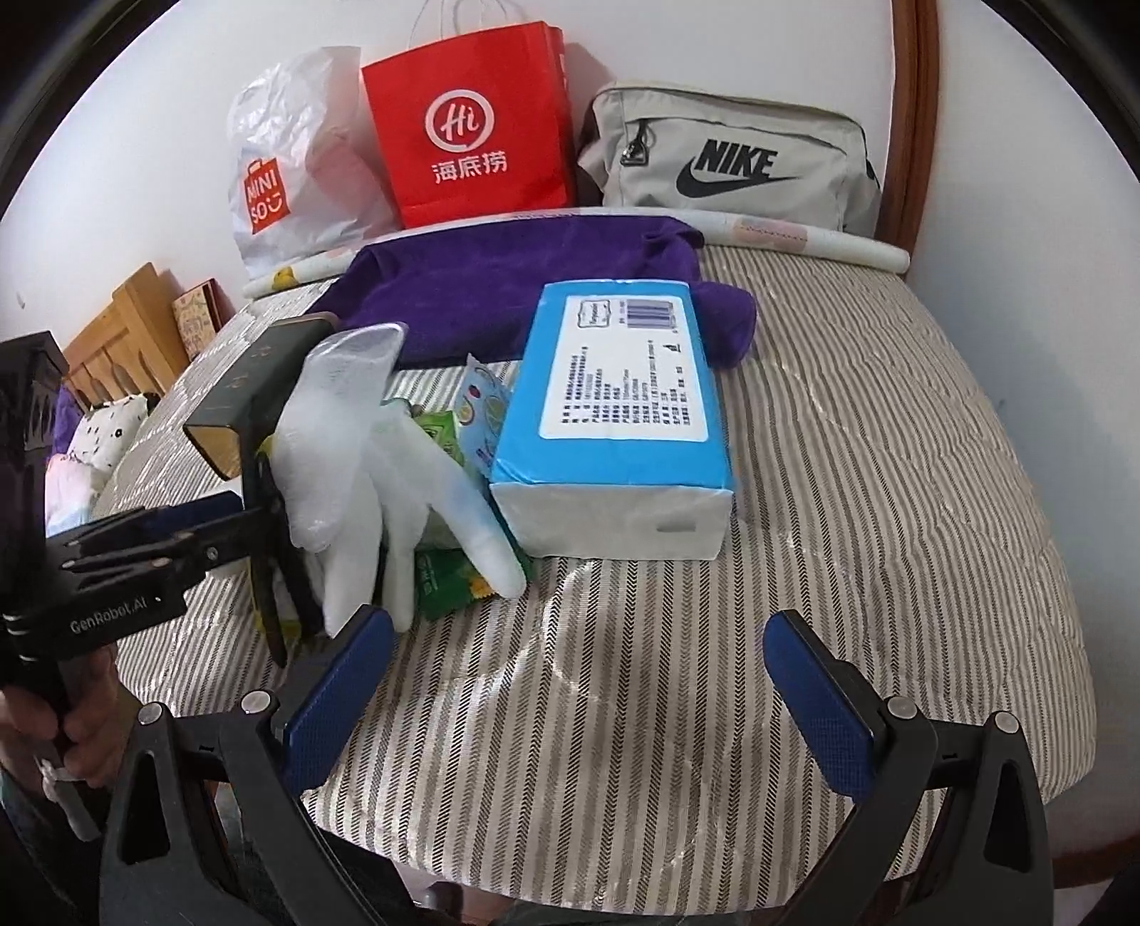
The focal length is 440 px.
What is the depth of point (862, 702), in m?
0.063
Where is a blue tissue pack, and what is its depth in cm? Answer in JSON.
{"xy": [611, 458], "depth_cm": 15.1}
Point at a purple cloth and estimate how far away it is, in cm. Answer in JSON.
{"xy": [464, 290], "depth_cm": 36.3}
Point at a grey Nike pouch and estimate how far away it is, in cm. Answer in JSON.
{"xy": [667, 146], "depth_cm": 36.6}
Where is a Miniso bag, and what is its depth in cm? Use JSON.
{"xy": [303, 194], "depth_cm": 37.6}
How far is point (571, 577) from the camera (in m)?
0.189
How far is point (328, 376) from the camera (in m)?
0.179
